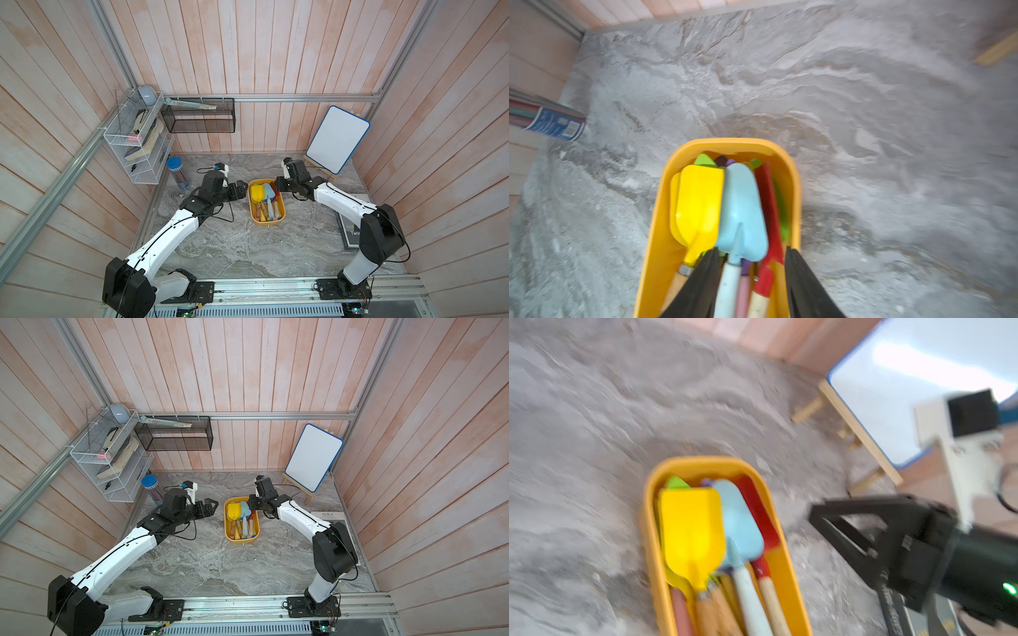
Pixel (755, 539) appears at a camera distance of 12.6 inches.
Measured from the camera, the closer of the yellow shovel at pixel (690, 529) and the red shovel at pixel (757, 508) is the yellow shovel.
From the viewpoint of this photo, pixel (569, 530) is 9.7 inches away.
